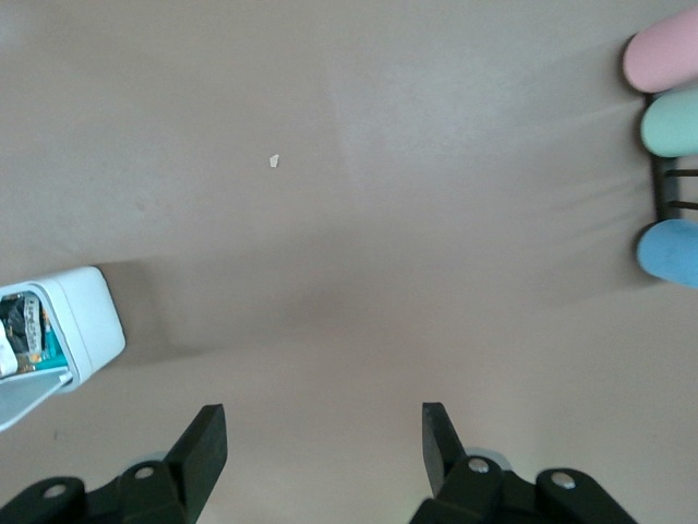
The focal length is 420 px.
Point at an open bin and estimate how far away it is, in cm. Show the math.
Location: (82, 322)
Opposite edges: (37, 280), (65, 392)
Span in pixels = sqrt((65 - 37)^2 + (392 - 280)^2) = 115 px
Real span: about 14.7 cm
Distance = focal length * real span / span in pixels = 420 * 14.7 / 115 = 53.7 cm
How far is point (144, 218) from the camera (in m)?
0.597
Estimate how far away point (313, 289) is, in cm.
60.5
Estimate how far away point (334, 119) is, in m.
0.547
